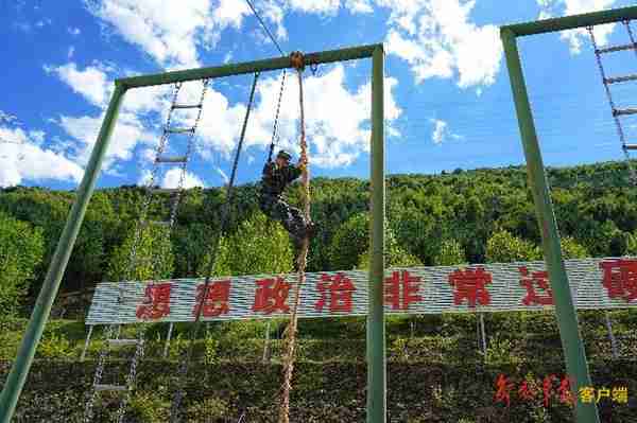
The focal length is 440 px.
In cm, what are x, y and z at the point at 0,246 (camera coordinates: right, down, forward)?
(-1693, 187, 2342)

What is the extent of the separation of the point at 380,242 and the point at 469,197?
4823 cm

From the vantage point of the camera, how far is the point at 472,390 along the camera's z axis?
364 inches

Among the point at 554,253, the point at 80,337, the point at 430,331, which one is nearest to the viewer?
the point at 554,253

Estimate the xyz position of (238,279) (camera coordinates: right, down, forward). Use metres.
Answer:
(-2.30, 1.95, 12.65)

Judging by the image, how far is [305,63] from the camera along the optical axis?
167 inches

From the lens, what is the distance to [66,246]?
4.20 m

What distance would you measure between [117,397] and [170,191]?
8.45 meters

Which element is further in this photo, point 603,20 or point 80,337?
point 80,337

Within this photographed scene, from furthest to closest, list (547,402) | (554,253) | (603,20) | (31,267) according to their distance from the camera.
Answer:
(31,267) → (547,402) → (603,20) → (554,253)

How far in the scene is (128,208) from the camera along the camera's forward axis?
175ft

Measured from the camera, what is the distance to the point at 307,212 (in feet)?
13.4

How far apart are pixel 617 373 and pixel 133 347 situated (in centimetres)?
1390

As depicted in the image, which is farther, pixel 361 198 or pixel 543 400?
pixel 361 198

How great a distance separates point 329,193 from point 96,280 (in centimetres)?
2704

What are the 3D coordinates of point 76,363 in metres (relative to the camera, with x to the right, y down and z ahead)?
(-7.12, 4.48, 12.98)

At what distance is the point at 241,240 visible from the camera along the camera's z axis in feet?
65.6

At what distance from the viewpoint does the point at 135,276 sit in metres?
17.3

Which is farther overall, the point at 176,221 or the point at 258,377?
the point at 176,221

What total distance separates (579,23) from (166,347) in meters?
12.6

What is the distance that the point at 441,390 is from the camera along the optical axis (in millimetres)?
9336

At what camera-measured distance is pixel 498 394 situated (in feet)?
29.7

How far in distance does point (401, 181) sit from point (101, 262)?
136 ft
